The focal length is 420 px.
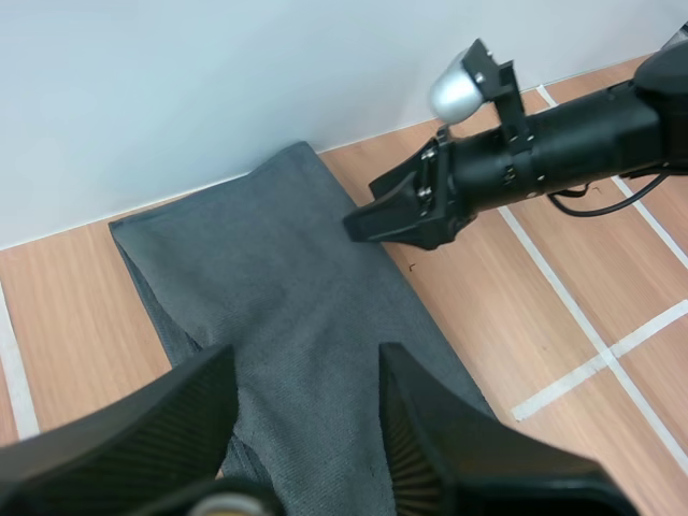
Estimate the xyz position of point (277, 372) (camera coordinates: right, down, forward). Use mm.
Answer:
(-54, 86, 309)

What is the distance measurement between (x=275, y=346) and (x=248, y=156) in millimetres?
175

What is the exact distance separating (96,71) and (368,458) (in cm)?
30.5

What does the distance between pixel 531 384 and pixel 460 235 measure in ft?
0.495

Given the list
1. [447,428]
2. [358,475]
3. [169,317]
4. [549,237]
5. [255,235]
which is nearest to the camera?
[447,428]

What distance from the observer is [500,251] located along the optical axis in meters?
0.417

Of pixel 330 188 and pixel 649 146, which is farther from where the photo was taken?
pixel 330 188

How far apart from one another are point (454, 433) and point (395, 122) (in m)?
0.420

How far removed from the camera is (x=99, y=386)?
305 mm

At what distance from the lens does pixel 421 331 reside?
349 mm

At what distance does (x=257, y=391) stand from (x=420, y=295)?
0.168m

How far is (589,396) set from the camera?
1.203 ft

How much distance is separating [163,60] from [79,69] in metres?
0.046

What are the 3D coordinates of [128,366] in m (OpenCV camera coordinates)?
(-0.169, 0.084, 0.314)

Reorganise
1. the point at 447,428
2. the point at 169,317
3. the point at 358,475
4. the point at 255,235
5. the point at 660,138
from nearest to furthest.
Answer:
1. the point at 447,428
2. the point at 660,138
3. the point at 358,475
4. the point at 169,317
5. the point at 255,235

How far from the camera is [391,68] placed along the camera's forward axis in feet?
1.199

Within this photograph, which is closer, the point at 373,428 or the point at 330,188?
the point at 373,428

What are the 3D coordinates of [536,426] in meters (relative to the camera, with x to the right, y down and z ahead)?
(0.156, 0.143, 0.348)

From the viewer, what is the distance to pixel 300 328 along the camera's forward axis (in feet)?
1.118

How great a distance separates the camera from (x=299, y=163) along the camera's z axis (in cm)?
39.0

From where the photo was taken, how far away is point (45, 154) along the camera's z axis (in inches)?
10.74

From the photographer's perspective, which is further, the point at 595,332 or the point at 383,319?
the point at 595,332

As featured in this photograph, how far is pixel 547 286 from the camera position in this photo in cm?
40.9
